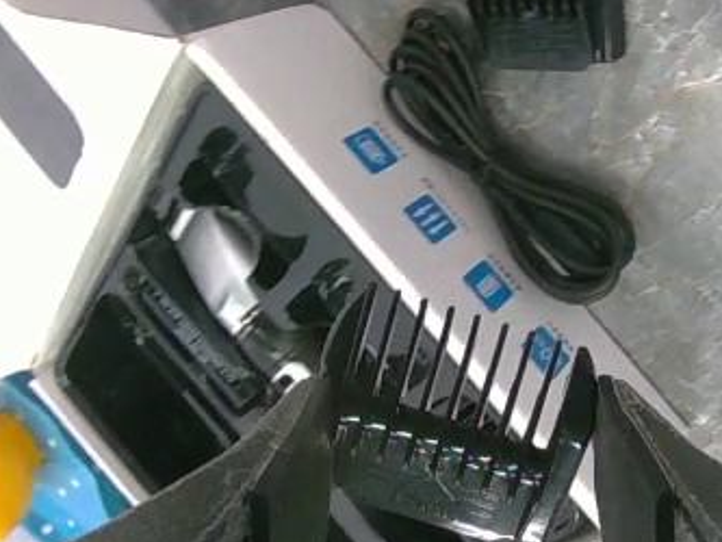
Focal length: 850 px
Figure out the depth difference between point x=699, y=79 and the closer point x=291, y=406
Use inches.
4.2 inches
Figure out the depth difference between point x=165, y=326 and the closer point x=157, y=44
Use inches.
3.8 inches
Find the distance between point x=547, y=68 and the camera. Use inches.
10.0 inches
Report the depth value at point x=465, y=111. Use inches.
10.8 inches
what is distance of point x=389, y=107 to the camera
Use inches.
11.3 inches
